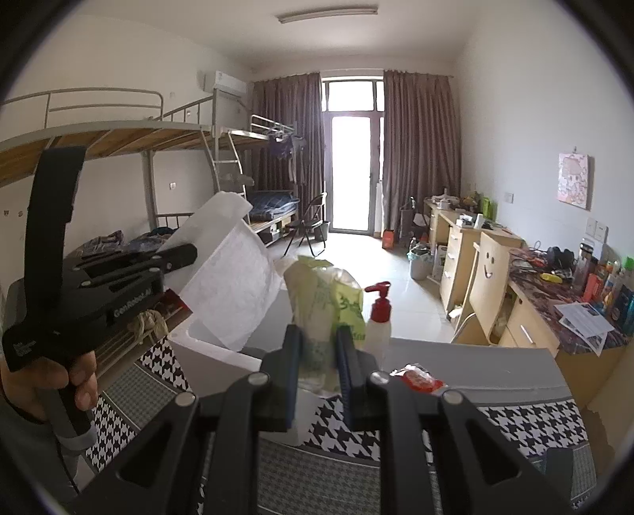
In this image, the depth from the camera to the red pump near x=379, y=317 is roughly 303 mm.
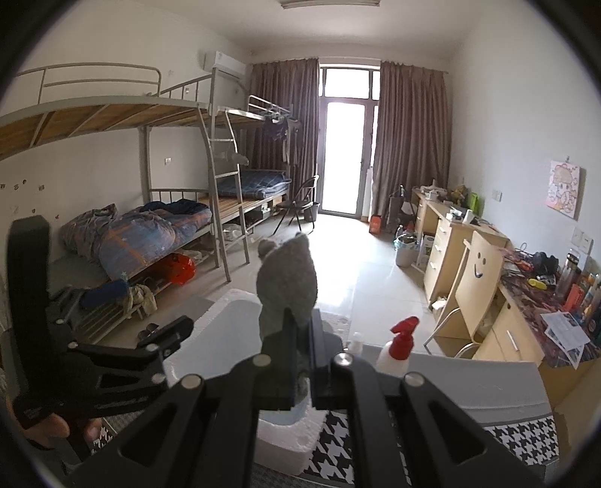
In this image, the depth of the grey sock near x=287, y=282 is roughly 109 mm.
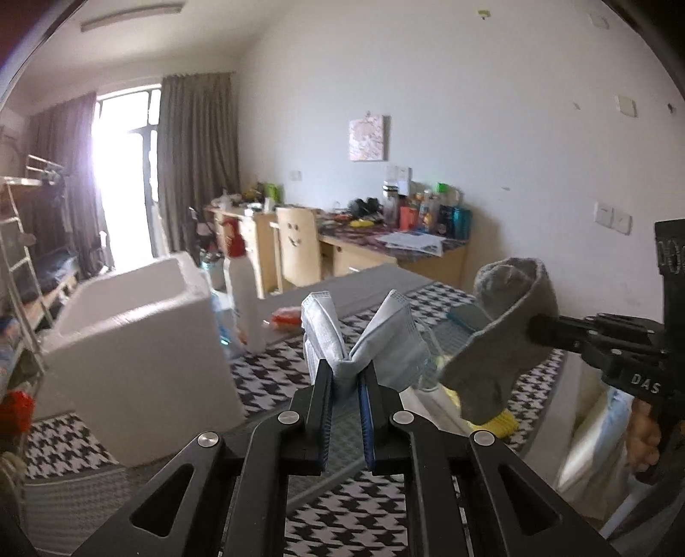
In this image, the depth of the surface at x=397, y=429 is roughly 75 mm.
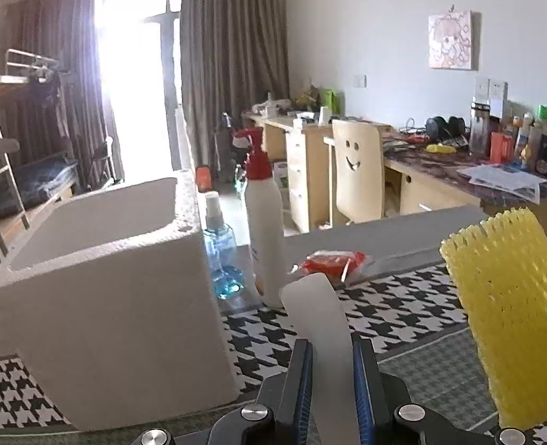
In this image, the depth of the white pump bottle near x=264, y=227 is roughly 334 mm.
